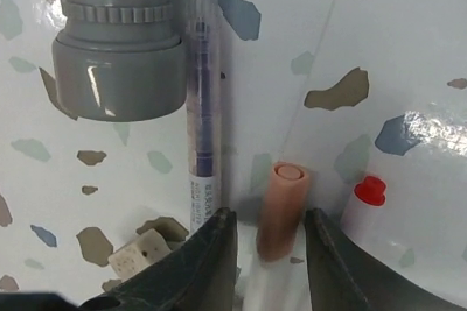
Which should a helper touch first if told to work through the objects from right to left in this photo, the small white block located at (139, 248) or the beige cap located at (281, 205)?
the beige cap
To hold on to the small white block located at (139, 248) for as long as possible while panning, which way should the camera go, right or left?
left
